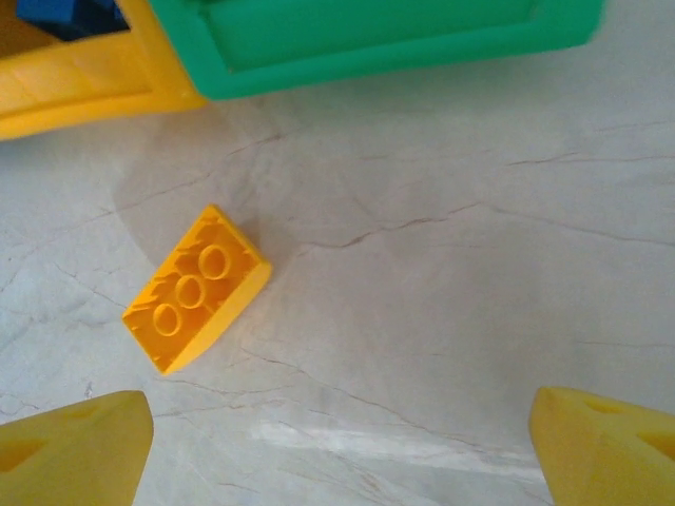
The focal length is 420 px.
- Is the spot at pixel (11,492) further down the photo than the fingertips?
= yes
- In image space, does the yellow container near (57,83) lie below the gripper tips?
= no
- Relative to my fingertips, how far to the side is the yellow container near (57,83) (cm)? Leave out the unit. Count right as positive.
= -10.5
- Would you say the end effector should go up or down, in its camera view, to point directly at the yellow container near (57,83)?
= up
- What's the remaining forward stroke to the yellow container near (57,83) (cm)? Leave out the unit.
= 9.9
